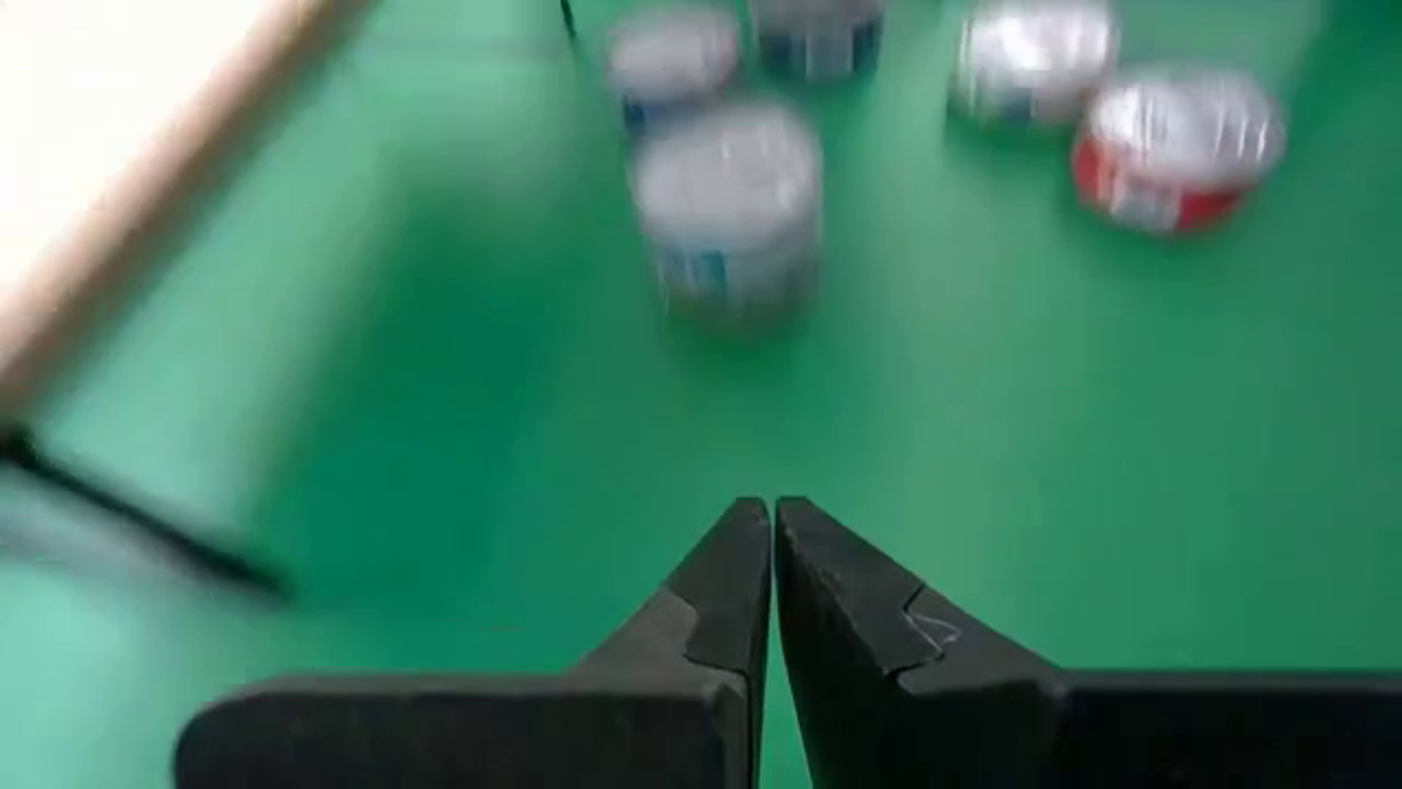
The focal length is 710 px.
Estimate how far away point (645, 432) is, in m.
0.320
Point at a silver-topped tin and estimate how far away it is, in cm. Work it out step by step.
Position in the image: (728, 172)
Edge pixels: (726, 106), (726, 314)
Span in the image = 314 − 106 = 208 px
Physical span ≈ 9.8 cm
Depth = focal length × physical span / span in the image = 710 × 9.8 / 208 = 33.5 cm
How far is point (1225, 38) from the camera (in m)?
0.418
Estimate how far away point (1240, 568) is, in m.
0.261
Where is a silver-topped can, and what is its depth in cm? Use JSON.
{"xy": [1179, 143], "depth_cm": 33.6}
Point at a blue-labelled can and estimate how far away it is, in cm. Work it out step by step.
Position in the image: (673, 47)
Edge pixels: (612, 82), (738, 38)
Span in the image = √((738 − 612)² + (82 − 38)²) = 133 px
Physical span ≈ 7.9 cm
Depth = focal length × physical span / span in the image = 710 × 7.9 / 133 = 42.2 cm
